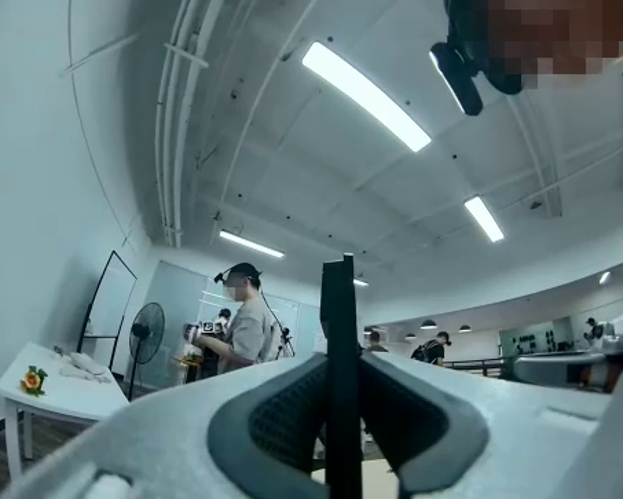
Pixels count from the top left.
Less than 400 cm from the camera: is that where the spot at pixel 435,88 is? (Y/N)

Y.

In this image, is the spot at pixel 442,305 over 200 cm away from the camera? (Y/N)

Y.

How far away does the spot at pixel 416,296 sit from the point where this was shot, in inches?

180.1 in or so.

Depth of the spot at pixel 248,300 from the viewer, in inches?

Its depth is about 51.2 in.

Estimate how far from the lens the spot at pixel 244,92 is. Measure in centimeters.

223.1 cm, roughly.

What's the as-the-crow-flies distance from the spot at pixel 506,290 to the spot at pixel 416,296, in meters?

They're about 2.093 m apart.

